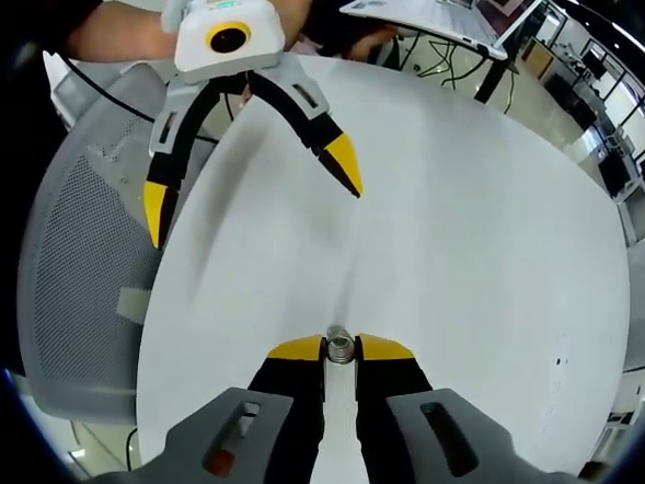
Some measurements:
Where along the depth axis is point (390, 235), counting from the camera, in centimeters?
Close to 24.0 cm.
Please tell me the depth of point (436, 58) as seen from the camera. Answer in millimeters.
Roughly 1460 mm from the viewpoint.
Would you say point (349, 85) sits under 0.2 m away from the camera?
no
